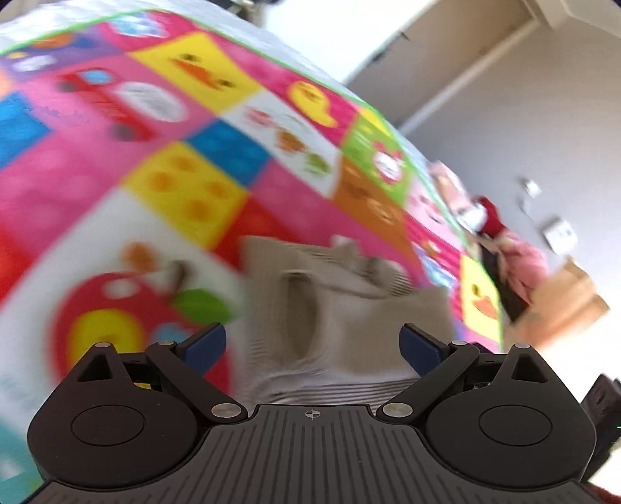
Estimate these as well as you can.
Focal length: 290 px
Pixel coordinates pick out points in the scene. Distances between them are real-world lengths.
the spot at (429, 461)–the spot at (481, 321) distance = 0.637 meters
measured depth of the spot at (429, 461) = 0.042 meters
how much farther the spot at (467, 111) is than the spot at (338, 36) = 0.455 meters
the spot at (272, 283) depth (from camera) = 0.238 meters
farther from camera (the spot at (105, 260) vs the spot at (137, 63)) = The spot at (137, 63)
